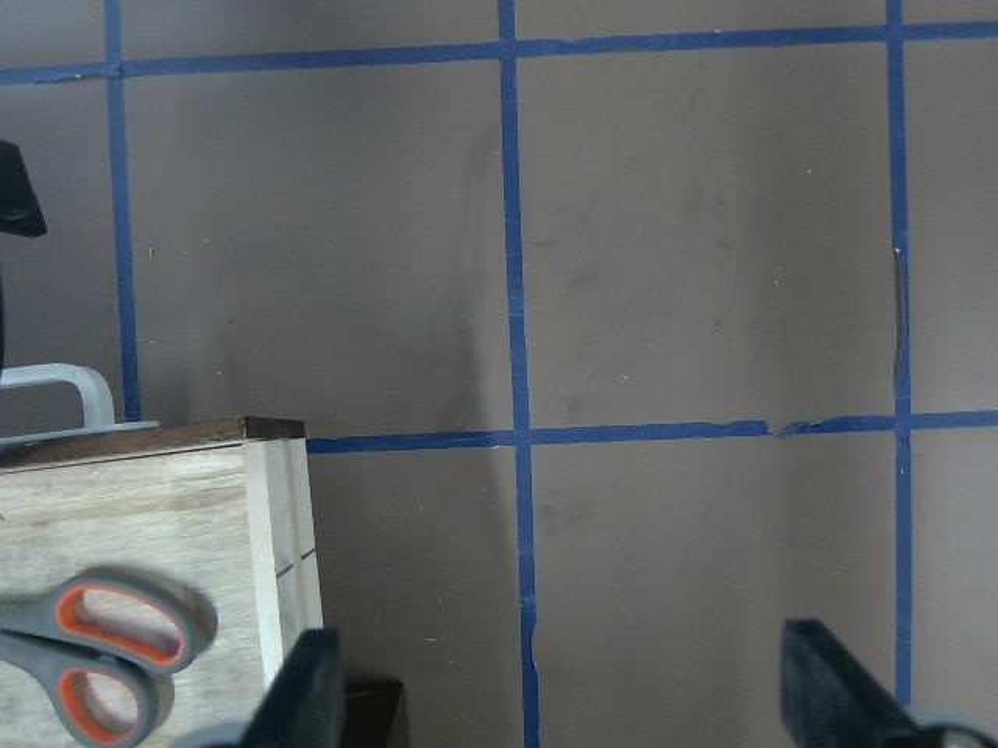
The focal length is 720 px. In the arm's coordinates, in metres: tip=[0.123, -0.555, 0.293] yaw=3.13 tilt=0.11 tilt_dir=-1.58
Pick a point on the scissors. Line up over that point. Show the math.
Scissors: pixel (70, 638)
Where the gripper would land: (526, 472)
Offset right in the picture ≈ -0.216 m
Offset up in the picture ≈ -0.058 m
Picture right, in the arm's axes = (cos(yaw), sin(yaw)) = (cos(3.13), sin(3.13)) = (-1.000, 0.012)
Picture up, in the arm's axes = (-sin(yaw), cos(yaw)) = (-0.012, -1.000)
Move = offset right × picture right + offset up × picture up = -0.216 × (-1.000, 0.012) + (-0.058) × (-0.012, -1.000) = (0.217, 0.055) m
Target = tip + move = (0.123, -0.555) + (0.217, 0.055) = (0.340, -0.500) m
Length of the move = √(0.217² + 0.055²) = 0.224 m
Lined up to begin with (within 0.02 m)? 0.224 ≥ 0.02, so no
